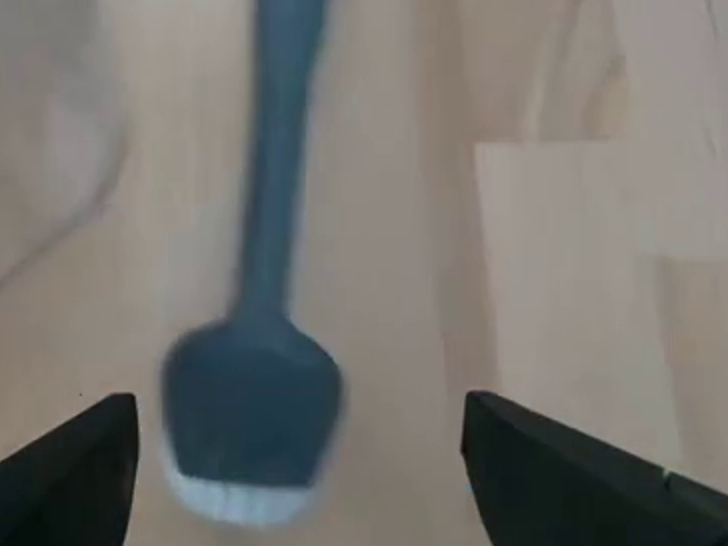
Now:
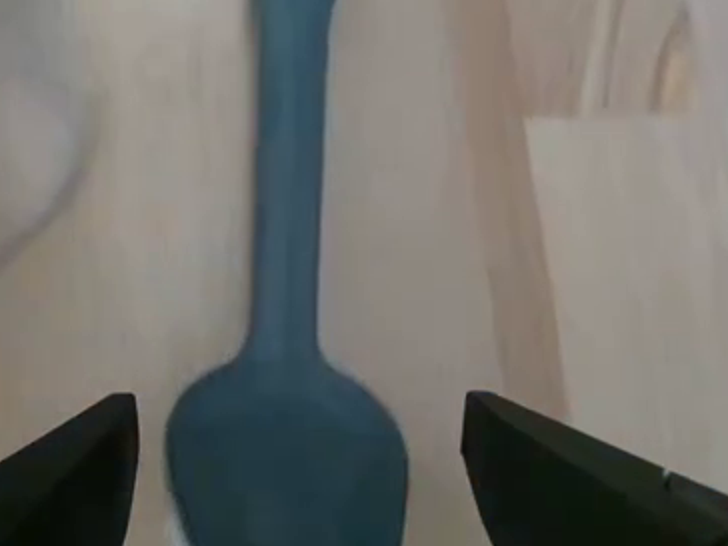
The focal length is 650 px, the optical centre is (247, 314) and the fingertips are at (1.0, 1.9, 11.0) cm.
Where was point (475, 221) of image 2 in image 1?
[428, 225]
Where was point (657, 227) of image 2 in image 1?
[583, 233]
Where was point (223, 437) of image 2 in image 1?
[208, 382]
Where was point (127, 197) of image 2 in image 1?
[147, 197]
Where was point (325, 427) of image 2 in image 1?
[287, 376]
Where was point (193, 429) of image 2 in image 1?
[185, 371]
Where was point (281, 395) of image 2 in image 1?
[254, 347]
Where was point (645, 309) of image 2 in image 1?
[569, 300]
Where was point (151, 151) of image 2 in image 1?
[167, 160]
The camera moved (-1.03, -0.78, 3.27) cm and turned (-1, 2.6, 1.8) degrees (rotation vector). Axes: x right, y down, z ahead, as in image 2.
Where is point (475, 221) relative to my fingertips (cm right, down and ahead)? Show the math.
In image 1: (428, 225)
Lens distortion: small
Without the rotation = (428, 225) rotated by (1, -2.6, -1.8) degrees = (394, 209)
Shift in x = 394 - 475 = -81 px
Pixels from centre = 394 - 247 = 147 px
Depth = (focal length * move right - pixels from centre * move ahead) / shift = (650 * (-1.03) - 147 * 3.27) / (-81) = (-669.5 - 480.69) / (-81) = -1150.19 / (-81) = 14.2 cm
Right of the camera = (x - centre x) * depth / focal length = (475 - 247) * 14.2 / 650 = 5.0 cm
Down from the camera = (y - centre y) * depth / focal length = (221 - 314) * 14.2 / 650 = -2.0 cm
From the fingertips = (right, down, depth) - fingertips = (5.0, -2.0, 14.2) - (1.0, 1.9, 11.0) = (4.0, -3.9, 3.2) cm
Between the fingers? no
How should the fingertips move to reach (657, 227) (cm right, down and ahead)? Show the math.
In image 1: (583, 233)
Lens distortion: small
Without the rotation = (583, 233) rotated by (1, -2.6, -1.8) degrees = (544, 213)
Shift in x = 544 - 657 = -113 px
Pixels from centre = 544 - 247 = 297 px
Depth = (focal length * move right - pixels from centre * move ahead) / shift = (650 * (-1.03) - 297 * 3.27) / (-113) = (-669.5 - 971.19) / (-113) = -1640.69 / (-113) = 14.5 cm
Right of the camera ≈ 9.3 cm
Down from the camera ≈ -2.0 cm
From the fingertips = (right, down, depth) - fingertips = (9.3, -2.0, 14.5) - (1.0, 1.9, 11.0) = (8.3, -3.9, 3.5) cm
Between the fingers? no
